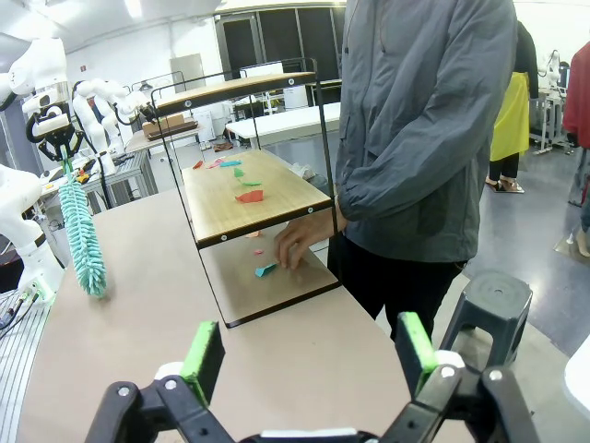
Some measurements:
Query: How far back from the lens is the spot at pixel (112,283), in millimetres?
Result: 660 mm.
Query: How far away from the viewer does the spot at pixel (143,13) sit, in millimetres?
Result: 4508 mm.
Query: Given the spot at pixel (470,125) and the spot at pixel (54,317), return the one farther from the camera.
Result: The spot at pixel (54,317).
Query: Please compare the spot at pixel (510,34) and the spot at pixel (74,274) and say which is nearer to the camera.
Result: The spot at pixel (510,34).
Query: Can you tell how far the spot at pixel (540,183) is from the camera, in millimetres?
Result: 2506 mm.
